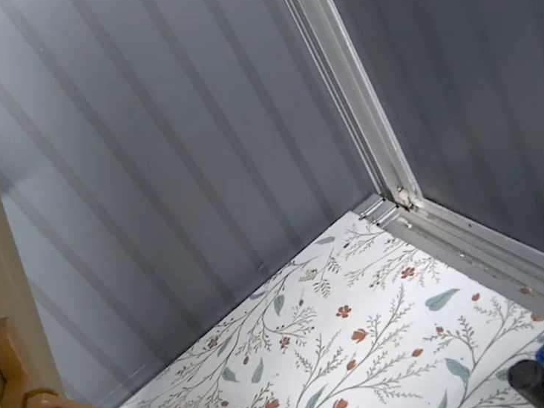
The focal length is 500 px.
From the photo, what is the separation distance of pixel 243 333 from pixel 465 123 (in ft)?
1.039

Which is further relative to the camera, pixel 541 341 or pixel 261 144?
pixel 261 144

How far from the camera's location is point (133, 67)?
52.6 centimetres

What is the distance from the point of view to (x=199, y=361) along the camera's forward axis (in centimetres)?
58.3

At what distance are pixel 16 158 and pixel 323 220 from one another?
14.37 inches

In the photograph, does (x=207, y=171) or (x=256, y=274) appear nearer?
(x=207, y=171)

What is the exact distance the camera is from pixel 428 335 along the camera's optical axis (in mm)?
439

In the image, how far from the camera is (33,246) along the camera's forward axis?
53.0 cm

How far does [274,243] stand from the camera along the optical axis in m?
0.638

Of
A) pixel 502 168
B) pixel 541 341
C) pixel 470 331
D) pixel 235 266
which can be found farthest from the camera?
pixel 235 266

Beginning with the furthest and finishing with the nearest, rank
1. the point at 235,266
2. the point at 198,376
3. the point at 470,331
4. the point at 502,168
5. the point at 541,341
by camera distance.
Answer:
the point at 235,266 → the point at 198,376 → the point at 502,168 → the point at 470,331 → the point at 541,341

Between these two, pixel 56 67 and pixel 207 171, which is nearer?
pixel 56 67

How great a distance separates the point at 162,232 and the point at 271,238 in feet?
0.455

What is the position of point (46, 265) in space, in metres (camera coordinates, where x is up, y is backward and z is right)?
(-0.066, -0.540, -0.253)

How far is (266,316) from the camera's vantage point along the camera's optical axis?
584mm

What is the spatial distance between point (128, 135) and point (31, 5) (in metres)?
0.141

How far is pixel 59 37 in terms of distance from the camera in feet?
1.623

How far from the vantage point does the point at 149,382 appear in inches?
23.88

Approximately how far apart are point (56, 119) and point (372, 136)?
356mm

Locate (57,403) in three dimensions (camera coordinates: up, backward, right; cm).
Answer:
(-10.7, -27.0, -12.4)

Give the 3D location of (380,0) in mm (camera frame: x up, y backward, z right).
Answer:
(168, -476, 95)

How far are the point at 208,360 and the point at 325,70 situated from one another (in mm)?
345

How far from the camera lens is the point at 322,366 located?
0.475 meters
